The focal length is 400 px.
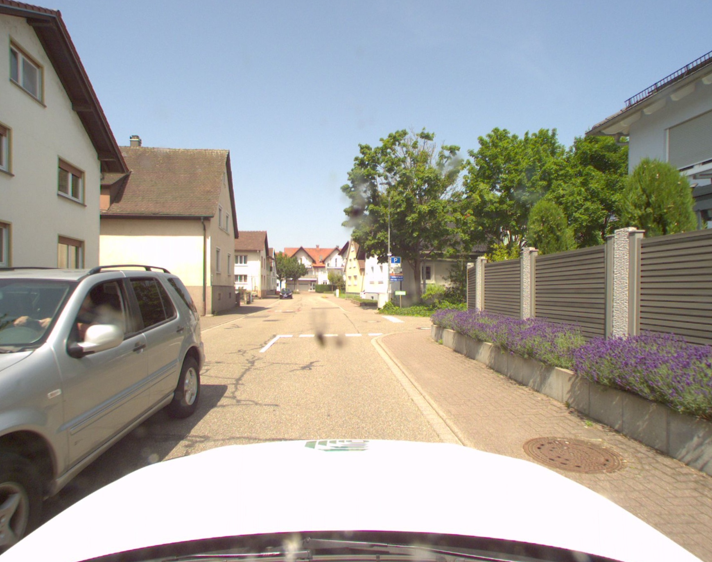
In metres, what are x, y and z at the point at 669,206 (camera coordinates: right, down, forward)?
(3.58, -0.84, 4.83)

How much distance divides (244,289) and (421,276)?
20.2 meters

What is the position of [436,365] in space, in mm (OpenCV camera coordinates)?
(1501, 1574, 7585)

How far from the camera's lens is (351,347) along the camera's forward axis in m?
9.91

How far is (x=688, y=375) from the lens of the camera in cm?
335

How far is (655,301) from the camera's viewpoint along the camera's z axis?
4572mm

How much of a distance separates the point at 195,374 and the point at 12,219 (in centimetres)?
1070

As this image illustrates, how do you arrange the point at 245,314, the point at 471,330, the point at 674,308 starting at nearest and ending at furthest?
the point at 674,308
the point at 471,330
the point at 245,314

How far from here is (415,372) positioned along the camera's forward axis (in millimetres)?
6950

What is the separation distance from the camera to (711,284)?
392 centimetres

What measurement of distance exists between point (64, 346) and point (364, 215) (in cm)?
2434

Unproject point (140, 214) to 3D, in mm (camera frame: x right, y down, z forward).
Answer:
(-11287, -3406, 20115)

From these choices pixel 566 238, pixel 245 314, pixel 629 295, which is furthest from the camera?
pixel 245 314

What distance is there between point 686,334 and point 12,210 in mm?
15403

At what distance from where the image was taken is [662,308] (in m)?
4.47

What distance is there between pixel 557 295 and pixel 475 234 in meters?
20.8

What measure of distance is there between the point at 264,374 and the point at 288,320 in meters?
11.9

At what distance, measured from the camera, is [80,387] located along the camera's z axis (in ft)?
8.38

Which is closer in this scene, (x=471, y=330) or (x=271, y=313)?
(x=471, y=330)

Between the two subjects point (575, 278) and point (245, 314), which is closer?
point (575, 278)

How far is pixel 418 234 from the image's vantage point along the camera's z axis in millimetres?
22093

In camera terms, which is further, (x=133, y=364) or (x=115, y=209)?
(x=115, y=209)

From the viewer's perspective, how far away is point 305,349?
9706 mm
